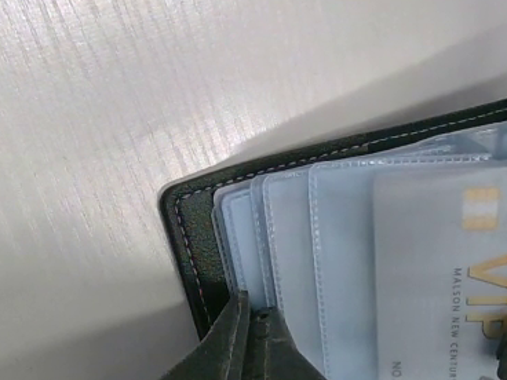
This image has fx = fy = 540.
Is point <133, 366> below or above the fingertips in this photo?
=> Point <133, 366> appears below the fingertips in the photo.
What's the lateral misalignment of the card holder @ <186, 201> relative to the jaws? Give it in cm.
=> Roughly 2 centimeters left.
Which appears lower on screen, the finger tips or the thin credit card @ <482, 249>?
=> The finger tips are lower in the 2D image.
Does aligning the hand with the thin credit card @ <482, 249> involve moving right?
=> Yes
